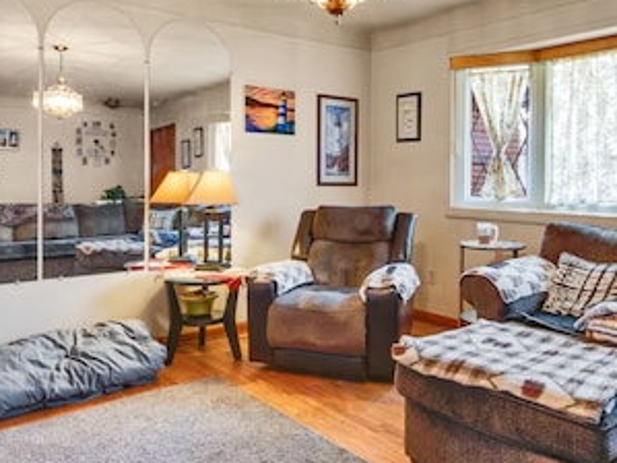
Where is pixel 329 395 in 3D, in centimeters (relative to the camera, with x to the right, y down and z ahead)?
(12, 88, 320)

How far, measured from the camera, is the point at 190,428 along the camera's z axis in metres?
2.78

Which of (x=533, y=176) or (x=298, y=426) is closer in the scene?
(x=298, y=426)

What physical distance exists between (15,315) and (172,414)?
4.18 feet

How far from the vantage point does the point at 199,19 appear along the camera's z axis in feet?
13.3

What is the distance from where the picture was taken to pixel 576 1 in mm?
3558

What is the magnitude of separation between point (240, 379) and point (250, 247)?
1219mm

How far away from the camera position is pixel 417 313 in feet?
15.6

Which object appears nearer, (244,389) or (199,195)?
(244,389)

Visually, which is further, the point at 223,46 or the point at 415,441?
the point at 223,46

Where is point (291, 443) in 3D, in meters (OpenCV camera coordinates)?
(-0.06, 0.92, 2.62)

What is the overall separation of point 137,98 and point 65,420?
2042mm

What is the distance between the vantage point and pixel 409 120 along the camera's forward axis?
15.5 feet

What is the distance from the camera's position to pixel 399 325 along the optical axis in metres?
3.35

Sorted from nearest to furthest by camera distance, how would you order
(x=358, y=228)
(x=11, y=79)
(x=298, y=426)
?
1. (x=298, y=426)
2. (x=11, y=79)
3. (x=358, y=228)

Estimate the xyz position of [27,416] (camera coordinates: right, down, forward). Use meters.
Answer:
(-1.36, 0.89, 2.97)

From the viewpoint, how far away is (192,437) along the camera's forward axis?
270cm

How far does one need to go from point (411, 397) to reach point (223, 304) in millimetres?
2244

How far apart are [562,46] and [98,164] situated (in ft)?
10.4

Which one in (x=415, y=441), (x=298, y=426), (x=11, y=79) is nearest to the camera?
(x=415, y=441)

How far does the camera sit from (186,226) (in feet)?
13.4

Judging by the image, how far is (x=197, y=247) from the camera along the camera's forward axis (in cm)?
411

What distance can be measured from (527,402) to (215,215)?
2765 millimetres
